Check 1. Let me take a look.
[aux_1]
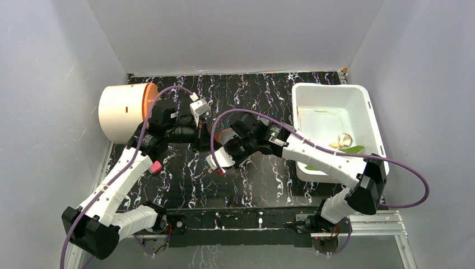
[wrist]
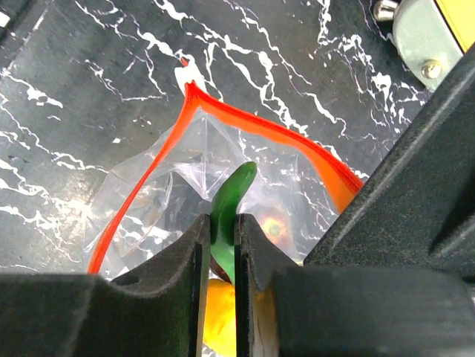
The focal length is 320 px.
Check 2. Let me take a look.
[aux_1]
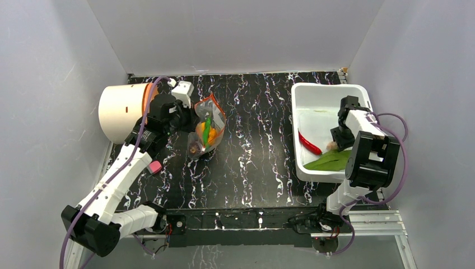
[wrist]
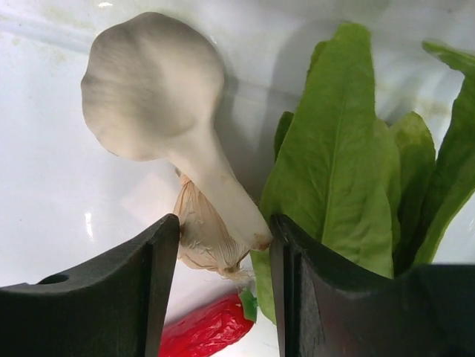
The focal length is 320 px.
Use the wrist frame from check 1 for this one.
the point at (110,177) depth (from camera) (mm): 303
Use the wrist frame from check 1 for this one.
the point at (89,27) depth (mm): 269
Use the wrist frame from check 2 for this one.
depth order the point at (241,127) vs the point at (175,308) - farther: point at (175,308)
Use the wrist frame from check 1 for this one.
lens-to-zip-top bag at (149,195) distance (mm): 324
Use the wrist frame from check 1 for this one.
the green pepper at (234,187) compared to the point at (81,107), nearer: green pepper at (234,187)
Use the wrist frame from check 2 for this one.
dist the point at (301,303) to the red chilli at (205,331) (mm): 133
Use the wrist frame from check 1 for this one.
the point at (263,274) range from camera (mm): 76
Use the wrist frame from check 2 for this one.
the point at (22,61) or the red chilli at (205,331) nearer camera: point at (22,61)
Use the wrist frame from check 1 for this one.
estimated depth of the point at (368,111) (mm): 439
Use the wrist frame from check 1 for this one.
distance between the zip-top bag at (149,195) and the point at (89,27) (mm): 157
